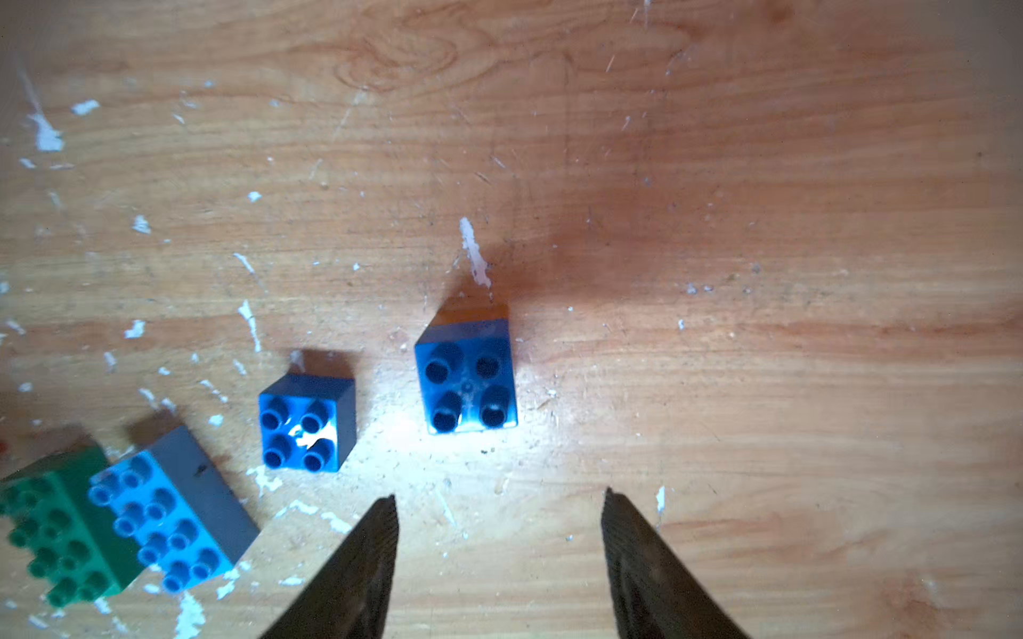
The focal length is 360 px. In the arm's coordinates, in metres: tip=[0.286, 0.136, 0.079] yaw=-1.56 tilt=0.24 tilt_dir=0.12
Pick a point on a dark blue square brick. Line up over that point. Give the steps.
Dark blue square brick: at (463, 353)
Spot straight below the gripper: (507, 394)
Error right in the image ≈ -0.015 m
Error up in the image ≈ 0.032 m
Image right, in the arm's axes = (cos(yaw), sin(yaw)) = (cos(-1.56), sin(-1.56)) = (0.011, -1.000)
Image up, in the arm's axes = (-sin(yaw), cos(yaw)) = (1.000, 0.011)
Move = error right · image right + error up · image up = -0.015 · (0.011, -1.000) + 0.032 · (1.000, 0.011) = (0.032, 0.015) m
Goal = tip + move = (0.286, 0.136) + (0.032, 0.015) = (0.318, 0.151) m
Length of the move = √(0.032² + 0.015²) = 0.035 m
Lined up before the move (within 0.02 m)? 0.035 ≥ 0.02, so no
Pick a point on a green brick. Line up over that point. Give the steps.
Green brick: at (87, 560)
Spot straight below the gripper: (507, 394)
Error right in the image ≈ -0.192 m
Error up in the image ≈ -0.071 m
Image right, in the arm's axes = (cos(yaw), sin(yaw)) = (cos(-1.56), sin(-1.56)) = (0.011, -1.000)
Image up, in the arm's axes = (-sin(yaw), cos(yaw)) = (1.000, 0.011)
Move = error right · image right + error up · image up = -0.192 · (0.011, -1.000) + (-0.071) · (1.000, 0.011) = (-0.073, 0.191) m
Goal = tip + move = (0.286, 0.136) + (-0.073, 0.191) = (0.213, 0.327) m
Length of the move = √((-0.073)² + 0.191²) = 0.204 m
Lined up before the move (within 0.02 m)? 0.204 ≥ 0.02, so no
